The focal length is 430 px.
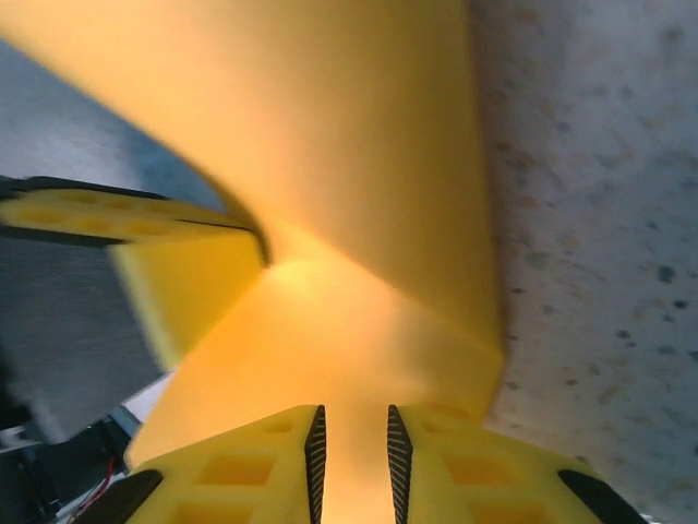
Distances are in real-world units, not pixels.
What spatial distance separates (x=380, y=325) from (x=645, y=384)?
0.05 meters

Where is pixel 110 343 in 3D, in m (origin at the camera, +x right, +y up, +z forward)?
(-0.057, -0.018, 0.101)

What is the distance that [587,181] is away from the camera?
0.06m

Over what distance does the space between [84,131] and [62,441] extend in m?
0.15

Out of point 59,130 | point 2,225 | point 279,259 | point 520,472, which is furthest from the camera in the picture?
point 59,130

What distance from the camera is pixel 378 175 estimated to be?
0.279 ft

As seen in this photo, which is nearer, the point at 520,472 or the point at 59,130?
the point at 520,472

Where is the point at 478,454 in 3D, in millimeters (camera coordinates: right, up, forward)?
(21, -30, 68)

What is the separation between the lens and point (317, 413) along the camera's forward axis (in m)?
0.08

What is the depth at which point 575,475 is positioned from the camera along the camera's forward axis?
6.0 cm

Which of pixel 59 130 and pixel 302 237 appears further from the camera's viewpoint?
pixel 59 130

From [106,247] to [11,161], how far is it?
0.35 m

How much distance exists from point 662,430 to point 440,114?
0.06 meters

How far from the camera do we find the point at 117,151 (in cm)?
18.3

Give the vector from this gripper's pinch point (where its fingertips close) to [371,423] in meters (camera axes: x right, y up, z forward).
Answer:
(0.004, -0.008, 0.023)

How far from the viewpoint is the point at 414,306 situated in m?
0.09

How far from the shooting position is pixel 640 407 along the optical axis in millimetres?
68

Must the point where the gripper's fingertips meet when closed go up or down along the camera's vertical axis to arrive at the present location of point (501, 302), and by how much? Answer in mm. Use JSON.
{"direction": "up", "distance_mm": 28}

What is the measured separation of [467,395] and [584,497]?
3.8 centimetres

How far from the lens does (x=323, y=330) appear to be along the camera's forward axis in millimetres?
119

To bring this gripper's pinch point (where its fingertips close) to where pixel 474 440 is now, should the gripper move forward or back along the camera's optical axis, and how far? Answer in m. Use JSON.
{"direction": "back", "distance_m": 0.022}

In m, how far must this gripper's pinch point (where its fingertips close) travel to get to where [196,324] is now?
0.05

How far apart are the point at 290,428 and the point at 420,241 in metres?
0.04

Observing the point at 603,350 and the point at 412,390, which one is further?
the point at 412,390

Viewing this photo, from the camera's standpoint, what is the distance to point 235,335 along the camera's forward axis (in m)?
0.15

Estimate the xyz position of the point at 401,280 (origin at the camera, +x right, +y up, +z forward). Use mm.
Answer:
(11, -3, 92)

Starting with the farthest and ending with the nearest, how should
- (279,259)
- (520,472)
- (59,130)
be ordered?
(59,130) → (279,259) → (520,472)
